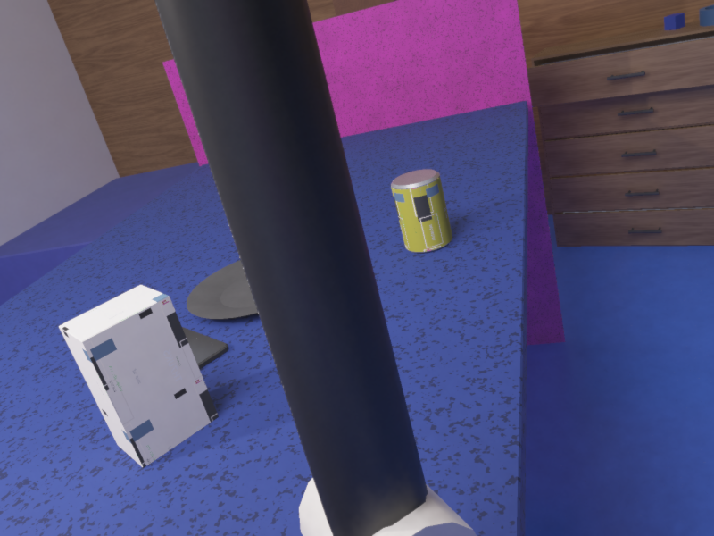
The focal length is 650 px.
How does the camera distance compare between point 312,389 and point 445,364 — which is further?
point 445,364

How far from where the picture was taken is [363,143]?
1.739m

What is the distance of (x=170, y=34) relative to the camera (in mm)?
242

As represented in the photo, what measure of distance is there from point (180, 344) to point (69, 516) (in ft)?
0.625

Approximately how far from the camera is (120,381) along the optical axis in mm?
628

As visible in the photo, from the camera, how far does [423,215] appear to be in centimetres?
94.2

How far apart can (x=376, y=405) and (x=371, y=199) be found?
3.268 ft

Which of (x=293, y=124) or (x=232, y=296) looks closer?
(x=293, y=124)

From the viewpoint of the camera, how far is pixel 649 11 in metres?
2.373

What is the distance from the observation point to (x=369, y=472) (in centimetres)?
30.8

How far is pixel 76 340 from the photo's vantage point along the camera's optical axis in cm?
61.5

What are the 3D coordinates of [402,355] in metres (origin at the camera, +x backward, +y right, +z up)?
(-0.728, 0.051, -0.099)

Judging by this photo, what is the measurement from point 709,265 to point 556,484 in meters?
1.140

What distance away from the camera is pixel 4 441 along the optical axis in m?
0.777

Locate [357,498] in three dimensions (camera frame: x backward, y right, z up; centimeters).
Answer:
(-31.3, 0.0, -11.1)

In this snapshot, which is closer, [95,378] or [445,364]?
[95,378]

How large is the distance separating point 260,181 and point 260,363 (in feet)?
1.867

